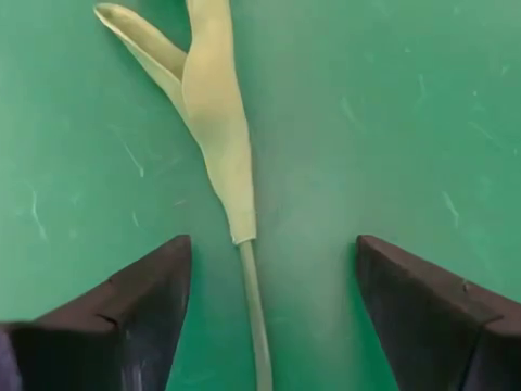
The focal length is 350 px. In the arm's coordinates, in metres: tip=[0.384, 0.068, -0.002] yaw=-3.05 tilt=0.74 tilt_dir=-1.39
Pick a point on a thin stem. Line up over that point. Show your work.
Thin stem: pixel (253, 299)
Going straight down, the gripper lands at: (274, 255)
Error right in the picture ≈ -0.007 m
Error up in the picture ≈ -0.013 m
Picture right, in the arm's axes = (cos(yaw), sin(yaw)) = (cos(-3.05), sin(-3.05)) = (-0.996, -0.091)
Picture up, in the arm's axes = (-sin(yaw), cos(yaw)) = (0.091, -0.996)
Move = error right * picture right + error up * picture up = -0.007 * (-0.996, -0.091) + (-0.013) * (0.091, -0.996) = (0.006, 0.014) m
Goal = tip + move = (0.384, 0.068) + (0.006, 0.014) = (0.390, 0.082) m
Distance to move = sqrt(0.006^2 + 0.014^2) = 0.015 m
Lined up already (within 0.02 m)? 0.015 < 0.02, so yes
